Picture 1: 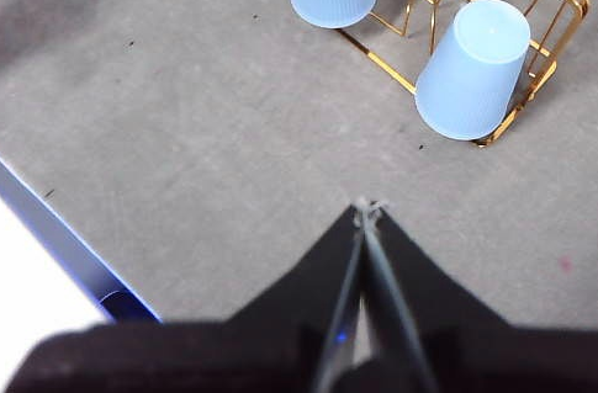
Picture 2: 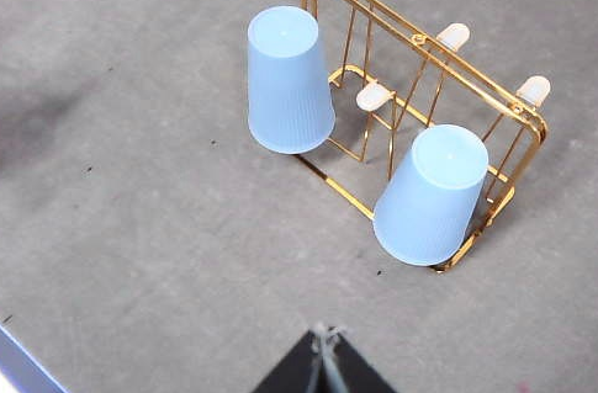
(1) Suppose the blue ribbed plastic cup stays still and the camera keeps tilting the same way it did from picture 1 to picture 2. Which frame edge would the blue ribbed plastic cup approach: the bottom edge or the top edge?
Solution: The bottom edge
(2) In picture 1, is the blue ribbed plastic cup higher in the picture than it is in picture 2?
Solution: Yes
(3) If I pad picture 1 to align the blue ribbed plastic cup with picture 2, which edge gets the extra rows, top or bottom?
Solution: Top
